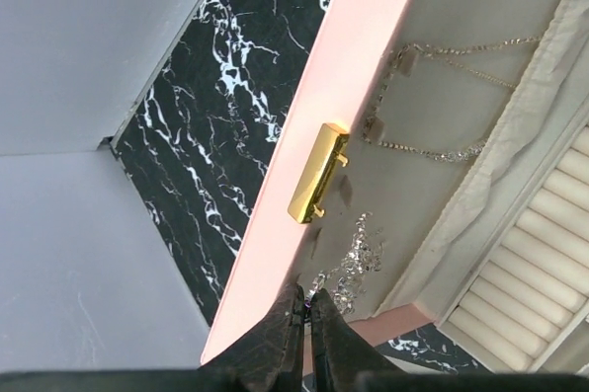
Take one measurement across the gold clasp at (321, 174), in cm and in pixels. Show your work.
True span ≈ 3.2 cm
Endpoints: (301, 223), (341, 129)
Span in the image = sqrt((341 - 301)^2 + (223 - 129)^2) = 102 px
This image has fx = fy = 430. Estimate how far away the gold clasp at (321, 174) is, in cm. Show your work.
Depth = focal length * true span / span in the image = 430 * 3.2 / 102 = 13.5 cm
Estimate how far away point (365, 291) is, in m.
0.245
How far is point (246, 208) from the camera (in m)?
0.495
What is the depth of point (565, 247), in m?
0.254
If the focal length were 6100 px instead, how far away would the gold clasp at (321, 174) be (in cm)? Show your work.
Depth = focal length * true span / span in the image = 6100 * 3.2 / 102 = 191.4 cm
